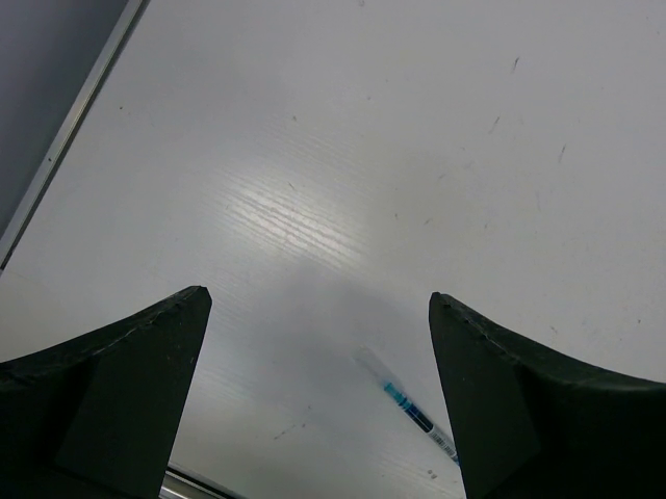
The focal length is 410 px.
* **the blue pen at pixel (411, 411) depth estimate:** 33.2 centimeters
* **extra depth of the spot at pixel (78, 20) over the spot at pixel (522, 413):** 25.5 centimeters
* **the spot at pixel (403, 212) depth:** 34.0 centimeters
* **depth of the spot at pixel (322, 159):** 33.7 centimeters
* **the spot at pixel (44, 102) camera range:** 33.6 centimeters
